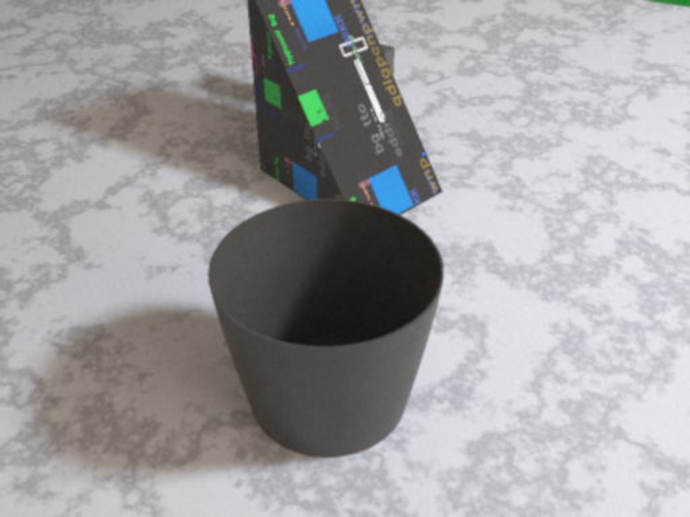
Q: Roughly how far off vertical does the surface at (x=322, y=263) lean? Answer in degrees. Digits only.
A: 8
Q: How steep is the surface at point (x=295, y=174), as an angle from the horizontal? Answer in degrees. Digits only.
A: 90
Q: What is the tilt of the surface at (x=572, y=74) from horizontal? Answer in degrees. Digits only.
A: 0
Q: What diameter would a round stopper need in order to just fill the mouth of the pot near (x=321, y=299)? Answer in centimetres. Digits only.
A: 10.8
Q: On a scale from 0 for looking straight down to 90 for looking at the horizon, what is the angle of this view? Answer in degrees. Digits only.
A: 51
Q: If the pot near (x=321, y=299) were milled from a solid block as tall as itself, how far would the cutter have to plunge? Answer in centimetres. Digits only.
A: 8.8
